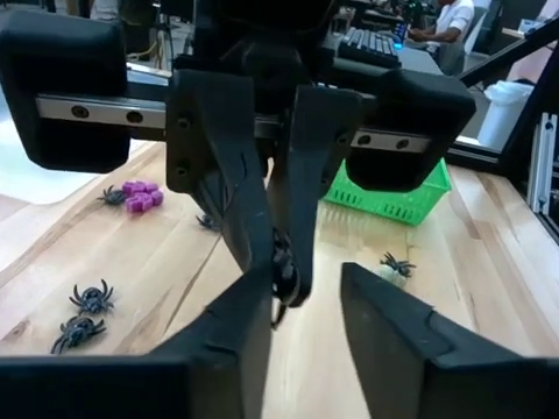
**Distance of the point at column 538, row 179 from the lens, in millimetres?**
523 millimetres

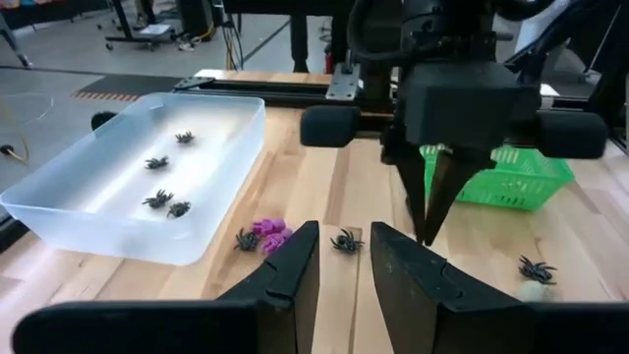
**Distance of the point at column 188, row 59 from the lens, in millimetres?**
3437 millimetres

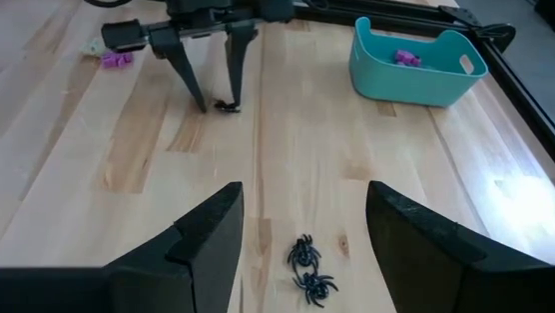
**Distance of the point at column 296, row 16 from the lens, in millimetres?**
494 millimetres

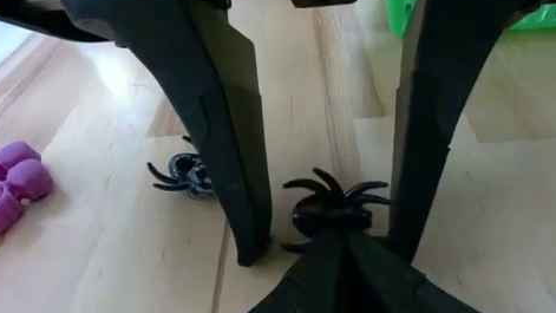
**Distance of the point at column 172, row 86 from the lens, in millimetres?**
97 millimetres

